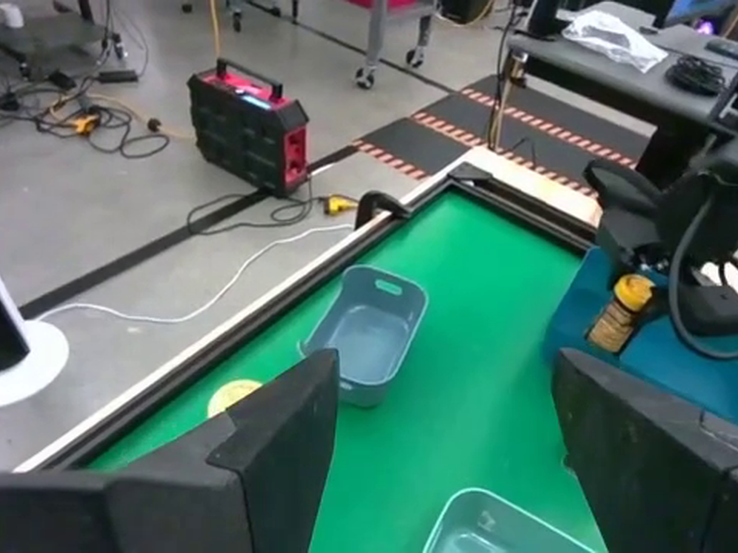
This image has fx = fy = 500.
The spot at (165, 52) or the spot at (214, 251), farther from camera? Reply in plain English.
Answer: It would be the spot at (165, 52).
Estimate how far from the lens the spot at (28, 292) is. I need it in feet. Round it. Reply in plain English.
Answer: Its depth is about 6 feet.
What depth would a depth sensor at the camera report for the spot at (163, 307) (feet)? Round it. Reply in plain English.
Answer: I'd estimate 6 feet.
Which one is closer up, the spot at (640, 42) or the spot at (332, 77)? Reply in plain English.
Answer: It looks like the spot at (640, 42) is nearer.
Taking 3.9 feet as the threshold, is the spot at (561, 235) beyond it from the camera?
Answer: no
